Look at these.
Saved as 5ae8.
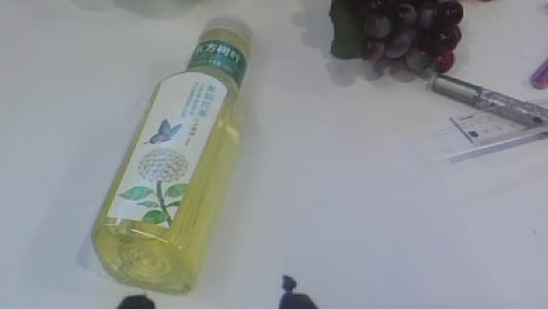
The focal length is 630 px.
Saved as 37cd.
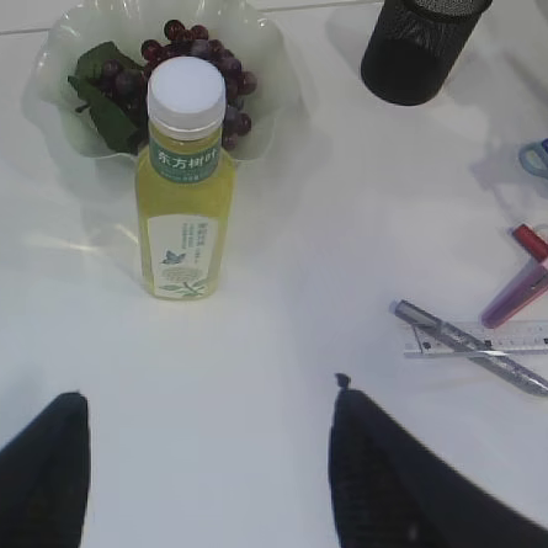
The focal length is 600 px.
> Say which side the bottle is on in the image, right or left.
left
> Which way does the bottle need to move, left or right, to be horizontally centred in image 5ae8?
right
